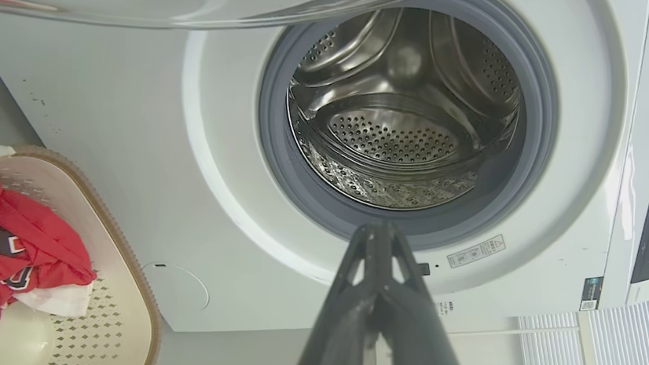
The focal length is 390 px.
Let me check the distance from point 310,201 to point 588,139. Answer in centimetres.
34.7

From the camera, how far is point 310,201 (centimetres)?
53.0

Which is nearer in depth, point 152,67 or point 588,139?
point 588,139

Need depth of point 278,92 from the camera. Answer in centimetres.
46.3

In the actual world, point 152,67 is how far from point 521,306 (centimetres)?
56.5

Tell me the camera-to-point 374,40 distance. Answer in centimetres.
76.4

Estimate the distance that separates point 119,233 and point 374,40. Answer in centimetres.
54.9

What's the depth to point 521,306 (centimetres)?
52.1

